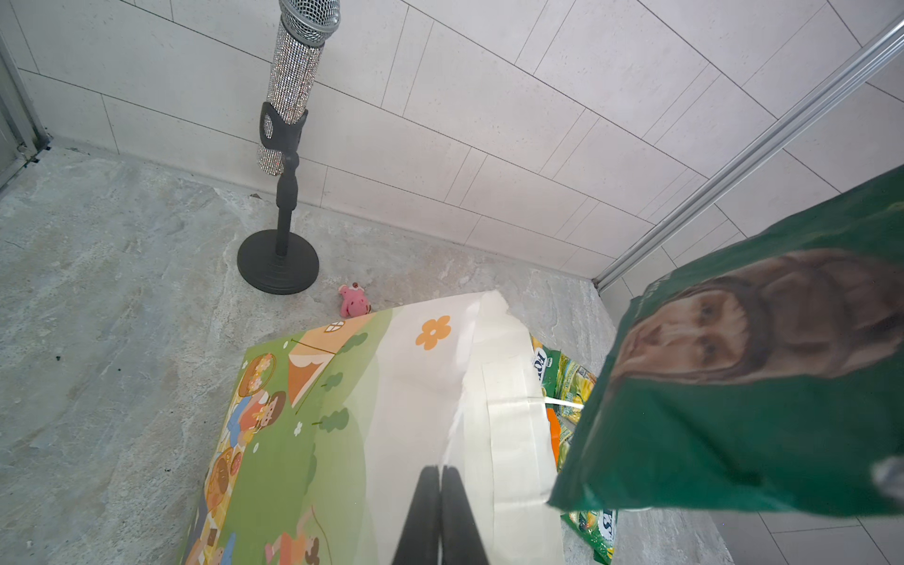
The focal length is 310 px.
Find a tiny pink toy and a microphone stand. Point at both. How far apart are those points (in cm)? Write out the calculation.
Tiny pink toy: at (356, 304), depth ≈ 48.8 cm
Microphone stand: at (278, 260), depth ≈ 47.8 cm
Gap in the image plane ≈ 13.2 cm
Depth gap = 48.8 − 47.8 = 1.0 cm
Total distance = √(gap in the image plane² + depth gap²) = √(13.2² + 1.0²) = 13.2 cm
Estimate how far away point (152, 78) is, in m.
0.438
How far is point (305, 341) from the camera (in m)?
0.199
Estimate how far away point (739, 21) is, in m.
0.483
